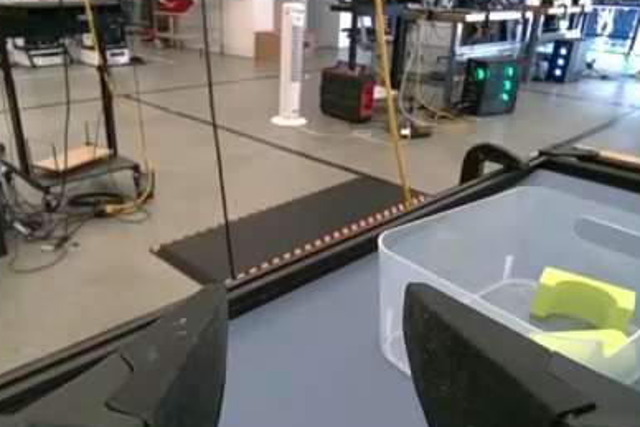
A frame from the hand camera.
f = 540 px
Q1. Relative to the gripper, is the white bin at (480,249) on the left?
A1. no

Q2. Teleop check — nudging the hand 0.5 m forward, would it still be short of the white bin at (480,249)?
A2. no

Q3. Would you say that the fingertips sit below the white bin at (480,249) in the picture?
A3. yes

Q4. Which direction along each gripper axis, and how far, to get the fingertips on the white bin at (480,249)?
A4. 0.157 m to the right / 0.109 m down / 0.297 m forward

